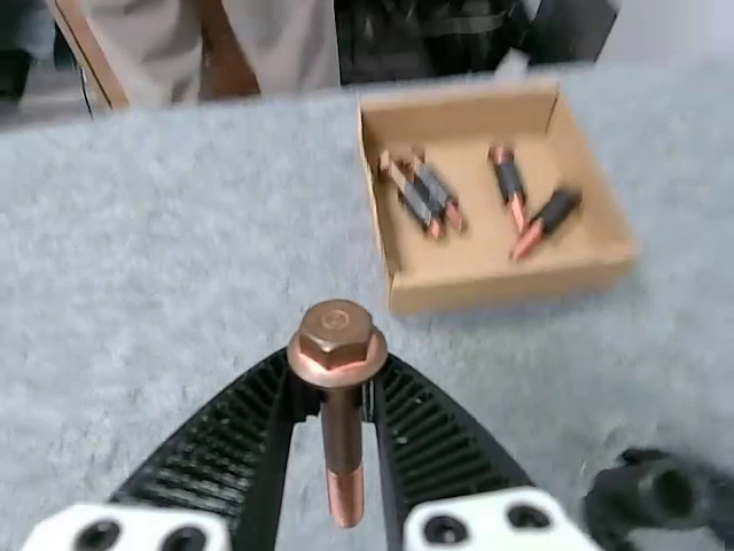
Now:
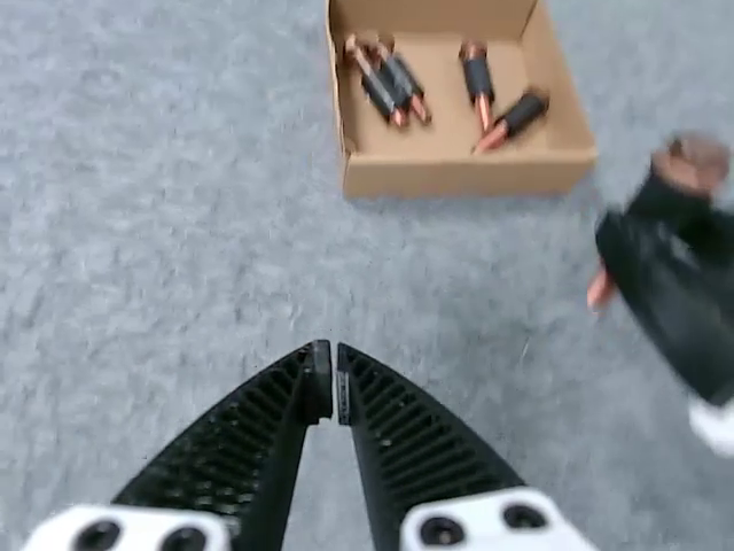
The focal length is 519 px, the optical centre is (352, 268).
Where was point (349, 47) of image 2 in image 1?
[383, 165]
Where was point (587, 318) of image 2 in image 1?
[648, 425]
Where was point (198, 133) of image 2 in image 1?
[251, 262]
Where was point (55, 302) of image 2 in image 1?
[133, 441]
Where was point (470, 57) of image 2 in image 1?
[499, 162]
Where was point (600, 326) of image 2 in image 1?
[662, 433]
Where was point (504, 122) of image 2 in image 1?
[538, 222]
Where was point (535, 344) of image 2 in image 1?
[596, 458]
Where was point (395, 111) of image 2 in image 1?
[432, 223]
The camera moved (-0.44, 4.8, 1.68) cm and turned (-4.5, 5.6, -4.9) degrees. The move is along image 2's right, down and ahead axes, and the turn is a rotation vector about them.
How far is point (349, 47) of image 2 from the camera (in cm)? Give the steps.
Match in image 1: (383, 165)
Lens distortion: small
With the camera's turn undone = (383, 165) rotated by (4.5, -5.6, 4.9) degrees = (343, 123)
Disparity in y = 123 − 47 = 76 px
Pixels from centre = 123 − 268 = -145 px
Depth = (focal length × move down − pixels from centre × move ahead) / disparity = (519 × 4.8 − (-145) × 1.68) / 76 = (2491.2 − (-243.6)) / 76 = 2734.8 / 76 = 36.0 cm
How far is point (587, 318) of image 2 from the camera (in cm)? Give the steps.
Match in image 1: (648, 425)
Lens distortion: small
With the camera's turn undone = (648, 425) rotated by (4.5, -5.6, 4.9) degrees = (567, 396)
Disparity in y = 396 − 318 = 78 px
Pixels from centre = 396 − 268 = 128 px
Depth = (focal length × move down − pixels from centre × move ahead) / disparity = (519 × 4.8 − 128 × 1.68) / 78 = (2491.2 − 215.04) / 78 = 2276.16 / 78 = 29.2 cm
